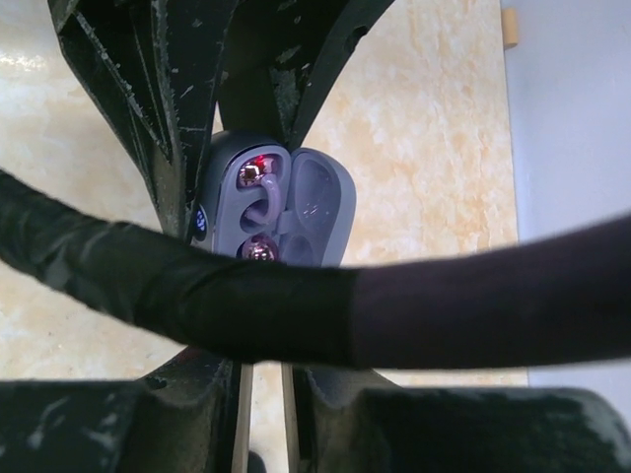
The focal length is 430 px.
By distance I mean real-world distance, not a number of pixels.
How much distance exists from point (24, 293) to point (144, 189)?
117 millimetres

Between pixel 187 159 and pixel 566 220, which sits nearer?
pixel 187 159

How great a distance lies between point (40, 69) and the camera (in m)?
0.298

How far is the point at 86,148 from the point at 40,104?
4.3 cm

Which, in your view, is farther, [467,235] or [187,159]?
[467,235]

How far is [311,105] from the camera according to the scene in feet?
0.456

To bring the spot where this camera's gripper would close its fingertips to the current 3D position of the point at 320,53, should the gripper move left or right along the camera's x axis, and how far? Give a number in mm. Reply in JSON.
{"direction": "right", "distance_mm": 18}

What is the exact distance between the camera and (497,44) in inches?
24.53

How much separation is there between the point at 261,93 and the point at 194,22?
54 mm

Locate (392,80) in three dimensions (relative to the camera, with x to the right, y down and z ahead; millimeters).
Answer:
(89, -181, 503)

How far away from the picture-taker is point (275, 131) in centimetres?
14.4

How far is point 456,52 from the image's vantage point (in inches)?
22.51

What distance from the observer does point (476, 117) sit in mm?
590

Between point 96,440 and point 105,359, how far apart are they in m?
0.333

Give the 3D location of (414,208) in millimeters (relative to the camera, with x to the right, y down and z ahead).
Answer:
(116, -33, 516)

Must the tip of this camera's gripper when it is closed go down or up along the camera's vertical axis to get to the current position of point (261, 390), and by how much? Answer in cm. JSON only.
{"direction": "down", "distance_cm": 12.2}

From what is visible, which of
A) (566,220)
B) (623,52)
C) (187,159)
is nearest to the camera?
(187,159)

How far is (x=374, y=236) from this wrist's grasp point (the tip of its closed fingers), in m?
0.341

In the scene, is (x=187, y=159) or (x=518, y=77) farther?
(x=518, y=77)

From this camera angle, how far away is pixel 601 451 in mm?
33

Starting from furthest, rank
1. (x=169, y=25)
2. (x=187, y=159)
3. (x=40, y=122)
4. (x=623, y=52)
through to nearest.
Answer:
(x=623, y=52), (x=40, y=122), (x=187, y=159), (x=169, y=25)

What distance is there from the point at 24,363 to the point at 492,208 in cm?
56.4

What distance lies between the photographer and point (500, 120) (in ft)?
2.037

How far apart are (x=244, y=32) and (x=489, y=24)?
0.591 meters

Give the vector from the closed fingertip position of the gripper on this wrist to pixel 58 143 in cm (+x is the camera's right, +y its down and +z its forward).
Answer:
(-17.6, -9.1, 15.5)

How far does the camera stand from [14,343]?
283 millimetres

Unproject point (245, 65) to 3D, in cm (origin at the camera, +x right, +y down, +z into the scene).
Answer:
(-2.4, -5.8, 14.4)
